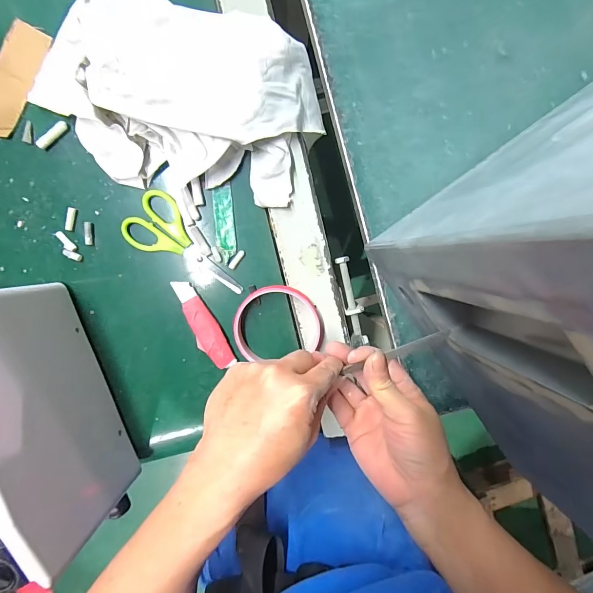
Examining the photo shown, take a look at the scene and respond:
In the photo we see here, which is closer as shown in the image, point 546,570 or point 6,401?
point 546,570

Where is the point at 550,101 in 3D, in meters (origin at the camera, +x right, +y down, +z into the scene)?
(0.266, -0.204, 0.359)

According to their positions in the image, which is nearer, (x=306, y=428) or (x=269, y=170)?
(x=306, y=428)

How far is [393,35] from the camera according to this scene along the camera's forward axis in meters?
0.35

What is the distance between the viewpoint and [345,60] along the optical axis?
347 mm

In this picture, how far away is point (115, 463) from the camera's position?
13.17 inches

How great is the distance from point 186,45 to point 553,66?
36.9 centimetres

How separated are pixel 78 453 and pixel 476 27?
54.9 centimetres

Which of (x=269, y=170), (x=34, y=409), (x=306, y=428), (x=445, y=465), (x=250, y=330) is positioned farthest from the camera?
(x=250, y=330)

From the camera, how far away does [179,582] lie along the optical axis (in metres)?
0.20

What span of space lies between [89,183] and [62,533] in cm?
29.8

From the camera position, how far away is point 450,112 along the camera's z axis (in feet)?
1.18

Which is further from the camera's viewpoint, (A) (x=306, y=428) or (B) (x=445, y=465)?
(B) (x=445, y=465)

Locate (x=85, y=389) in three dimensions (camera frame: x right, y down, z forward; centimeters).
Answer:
(-19.7, 8.6, 33.3)

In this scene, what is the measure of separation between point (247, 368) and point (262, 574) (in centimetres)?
15.4

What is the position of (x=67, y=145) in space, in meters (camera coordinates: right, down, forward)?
(-0.224, -0.149, 0.340)

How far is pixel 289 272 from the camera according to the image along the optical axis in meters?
0.35

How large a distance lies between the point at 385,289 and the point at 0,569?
37.0 cm

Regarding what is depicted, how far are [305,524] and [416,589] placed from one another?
10.3 centimetres

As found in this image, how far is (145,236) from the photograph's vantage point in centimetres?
34.9

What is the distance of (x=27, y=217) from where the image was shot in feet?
1.15

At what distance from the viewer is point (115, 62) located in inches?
10.62

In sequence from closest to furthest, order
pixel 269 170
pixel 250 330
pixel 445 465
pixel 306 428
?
1. pixel 306 428
2. pixel 445 465
3. pixel 269 170
4. pixel 250 330
